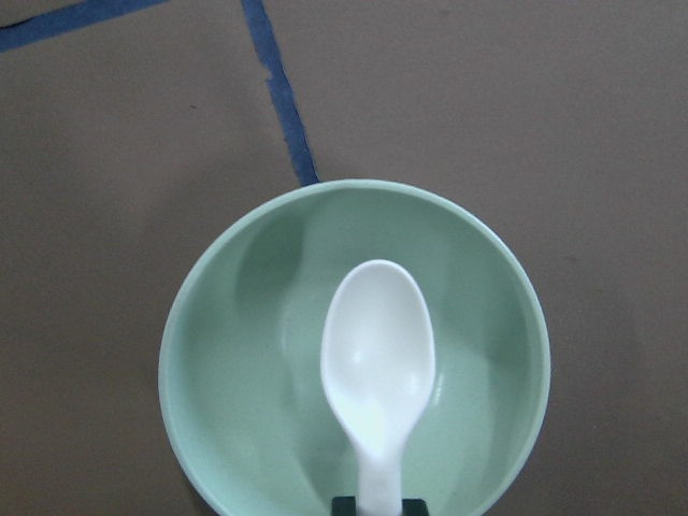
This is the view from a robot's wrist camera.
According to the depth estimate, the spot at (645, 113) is twenty-three centimetres from the camera.
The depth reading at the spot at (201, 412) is nineteen centimetres.
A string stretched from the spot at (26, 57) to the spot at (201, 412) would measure sixteen centimetres.
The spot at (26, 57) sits twenty centimetres from the camera.
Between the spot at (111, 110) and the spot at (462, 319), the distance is seventeen centimetres.
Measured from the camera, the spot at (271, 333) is twenty-one centimetres away.
